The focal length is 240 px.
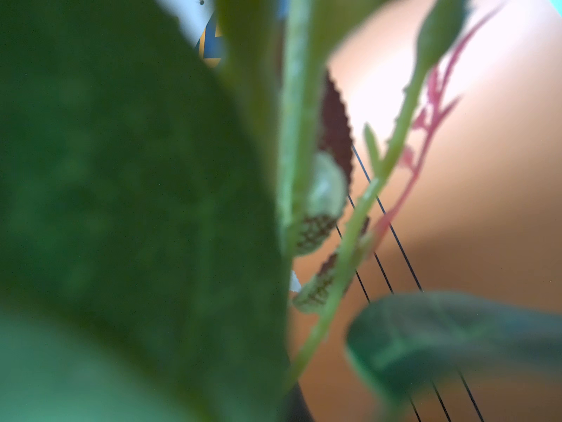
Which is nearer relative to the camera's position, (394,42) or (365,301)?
(394,42)

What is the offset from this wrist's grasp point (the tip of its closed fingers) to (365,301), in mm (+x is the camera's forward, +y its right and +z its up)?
(274, 132, -78)

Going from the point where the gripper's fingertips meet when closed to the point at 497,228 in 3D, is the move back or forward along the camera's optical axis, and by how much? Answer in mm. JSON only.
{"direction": "forward", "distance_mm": 173}

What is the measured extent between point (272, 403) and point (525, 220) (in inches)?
12.42

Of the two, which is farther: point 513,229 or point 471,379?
point 471,379

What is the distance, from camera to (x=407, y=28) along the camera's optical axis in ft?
0.954

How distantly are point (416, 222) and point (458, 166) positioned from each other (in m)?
0.074

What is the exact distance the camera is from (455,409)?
317 millimetres

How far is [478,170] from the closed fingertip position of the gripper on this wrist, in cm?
29.4

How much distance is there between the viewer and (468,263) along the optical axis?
0.288 metres

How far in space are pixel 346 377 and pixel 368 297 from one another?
0.144 meters

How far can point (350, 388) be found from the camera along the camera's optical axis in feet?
1.330

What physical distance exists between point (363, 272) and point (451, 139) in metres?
0.194

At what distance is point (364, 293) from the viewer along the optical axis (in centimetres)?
36.9

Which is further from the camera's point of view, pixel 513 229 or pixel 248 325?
pixel 513 229

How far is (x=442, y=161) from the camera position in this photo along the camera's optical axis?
28.9 cm

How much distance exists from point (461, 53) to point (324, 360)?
17.78 inches

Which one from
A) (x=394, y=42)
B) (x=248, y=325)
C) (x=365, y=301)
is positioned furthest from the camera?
(x=365, y=301)

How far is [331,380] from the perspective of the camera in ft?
1.396

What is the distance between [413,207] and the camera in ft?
1.028

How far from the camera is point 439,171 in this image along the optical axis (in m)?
0.293

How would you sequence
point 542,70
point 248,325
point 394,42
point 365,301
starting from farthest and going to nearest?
point 365,301, point 394,42, point 542,70, point 248,325

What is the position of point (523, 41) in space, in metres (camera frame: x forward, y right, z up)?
(0.239, 0.228, 0.149)

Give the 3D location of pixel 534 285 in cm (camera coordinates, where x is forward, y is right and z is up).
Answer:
(25.9, 25.1, -6.8)

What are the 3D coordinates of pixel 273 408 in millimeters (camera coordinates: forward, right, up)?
(59, -2, -45)

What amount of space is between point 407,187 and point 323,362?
12.38 inches

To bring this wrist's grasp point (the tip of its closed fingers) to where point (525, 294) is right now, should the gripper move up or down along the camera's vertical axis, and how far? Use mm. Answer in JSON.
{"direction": "down", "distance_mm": 30}
